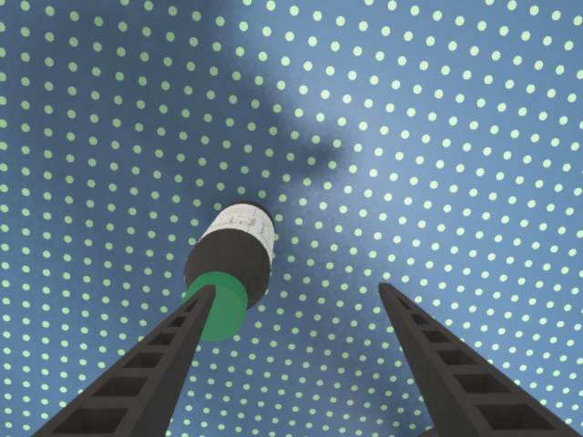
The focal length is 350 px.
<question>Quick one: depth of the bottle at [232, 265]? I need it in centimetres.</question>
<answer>Approx. 17.7 centimetres.</answer>
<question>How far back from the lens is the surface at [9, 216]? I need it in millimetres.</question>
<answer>Approx. 285 millimetres.</answer>
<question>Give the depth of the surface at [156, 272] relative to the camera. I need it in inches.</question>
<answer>Approx. 11.8 inches.</answer>
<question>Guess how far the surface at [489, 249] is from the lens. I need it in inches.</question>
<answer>Approx. 11.8 inches.</answer>
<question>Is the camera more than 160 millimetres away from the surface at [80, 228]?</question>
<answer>Yes.</answer>
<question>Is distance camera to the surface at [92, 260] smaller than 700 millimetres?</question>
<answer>Yes.</answer>
